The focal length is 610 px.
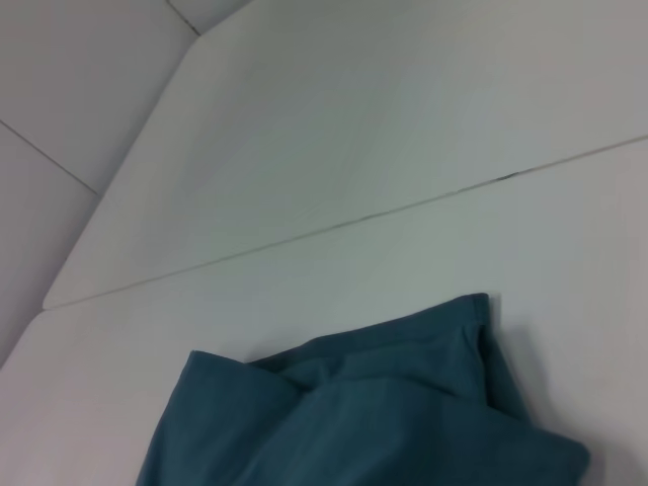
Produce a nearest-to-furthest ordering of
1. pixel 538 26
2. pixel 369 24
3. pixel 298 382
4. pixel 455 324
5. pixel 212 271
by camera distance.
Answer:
pixel 455 324 < pixel 298 382 < pixel 538 26 < pixel 212 271 < pixel 369 24

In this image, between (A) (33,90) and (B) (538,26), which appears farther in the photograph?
(A) (33,90)

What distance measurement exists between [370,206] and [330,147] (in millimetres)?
119

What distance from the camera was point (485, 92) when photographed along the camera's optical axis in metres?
0.461

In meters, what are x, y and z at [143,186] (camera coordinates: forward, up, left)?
(0.862, 0.082, 0.261)

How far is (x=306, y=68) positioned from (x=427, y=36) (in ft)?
0.636

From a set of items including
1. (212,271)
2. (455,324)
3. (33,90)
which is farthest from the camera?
(33,90)

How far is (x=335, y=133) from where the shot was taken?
0.581 m

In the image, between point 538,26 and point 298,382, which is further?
point 538,26

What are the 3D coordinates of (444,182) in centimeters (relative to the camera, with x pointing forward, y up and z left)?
(42.9, 4.4, -8.0)

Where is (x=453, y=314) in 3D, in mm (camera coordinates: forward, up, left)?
(348, -39, -70)

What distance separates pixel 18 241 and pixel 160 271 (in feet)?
1.162

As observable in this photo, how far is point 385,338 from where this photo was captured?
0.374m

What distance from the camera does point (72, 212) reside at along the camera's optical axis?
3.124ft

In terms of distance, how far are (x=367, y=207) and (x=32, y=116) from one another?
2.204 ft

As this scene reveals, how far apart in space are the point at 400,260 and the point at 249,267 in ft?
0.565

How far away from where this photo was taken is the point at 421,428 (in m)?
0.301

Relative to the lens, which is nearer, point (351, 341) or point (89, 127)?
point (351, 341)

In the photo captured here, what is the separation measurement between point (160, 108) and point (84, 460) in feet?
2.181

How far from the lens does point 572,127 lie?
0.380 metres

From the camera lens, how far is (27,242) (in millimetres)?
899

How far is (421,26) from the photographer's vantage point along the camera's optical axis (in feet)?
1.941

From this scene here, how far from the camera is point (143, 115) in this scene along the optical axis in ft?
3.492
